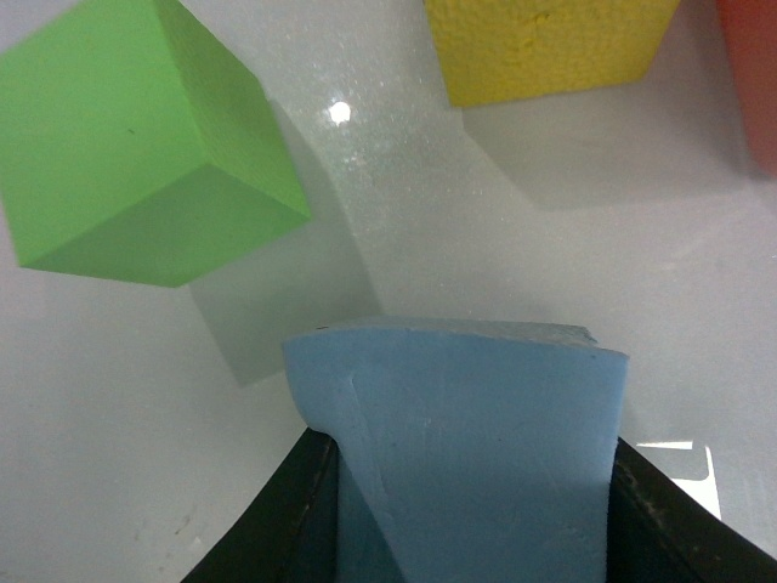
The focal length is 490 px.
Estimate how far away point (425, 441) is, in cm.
7.9
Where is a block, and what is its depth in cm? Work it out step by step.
Pixel: (503, 51)
Edge pixels: (437, 53), (653, 53)
Apparent size = 653 − 437 = 216 px
Actual size ≈ 6.2 cm
Distance from the camera = focal length × actual size ÷ apparent size = 490 × 6.2 ÷ 216 = 14.1 cm
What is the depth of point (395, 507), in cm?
8.0
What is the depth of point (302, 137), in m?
0.19
